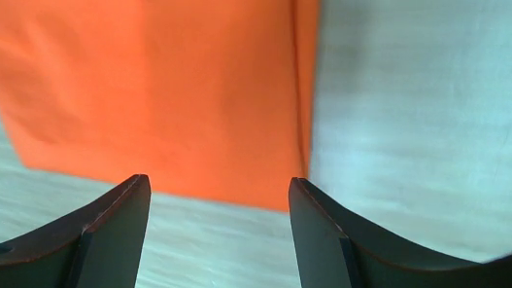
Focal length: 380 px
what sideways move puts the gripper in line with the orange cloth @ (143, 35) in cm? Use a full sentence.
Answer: For the fingers to line up with the orange cloth @ (143, 35), the hand should shift 4.2 centimeters to the left.
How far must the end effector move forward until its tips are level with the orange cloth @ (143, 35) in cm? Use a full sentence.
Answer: For the fingertips to be even with the orange cloth @ (143, 35), the arm must advance 9.3 centimeters.
